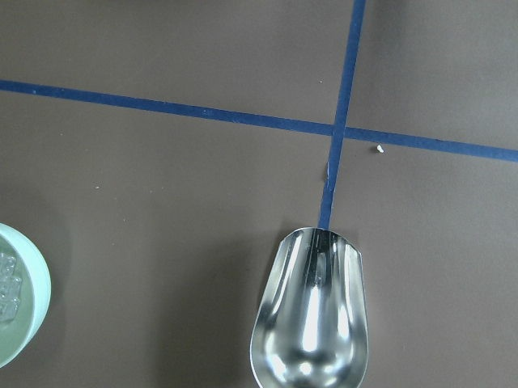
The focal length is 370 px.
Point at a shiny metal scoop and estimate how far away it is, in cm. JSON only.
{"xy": [308, 343], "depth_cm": 32.0}
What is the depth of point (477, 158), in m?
0.329
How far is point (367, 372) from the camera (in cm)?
34.7
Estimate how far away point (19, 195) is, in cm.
36.1
